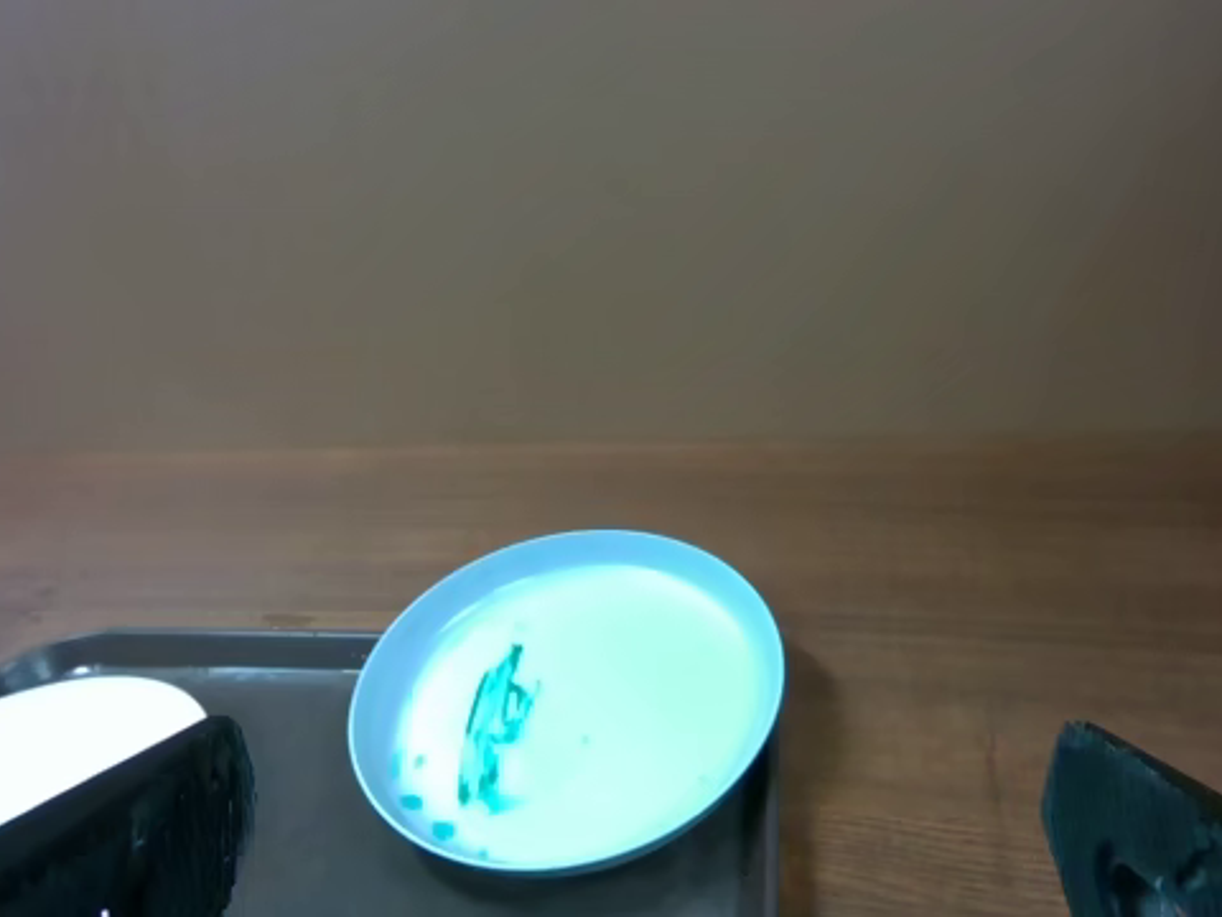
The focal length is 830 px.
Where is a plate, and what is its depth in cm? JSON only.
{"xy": [574, 676], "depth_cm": 36.8}
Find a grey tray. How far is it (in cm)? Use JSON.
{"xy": [332, 864], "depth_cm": 30.6}
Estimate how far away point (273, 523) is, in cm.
57.3
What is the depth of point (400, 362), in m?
0.641
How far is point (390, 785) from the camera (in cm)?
32.3
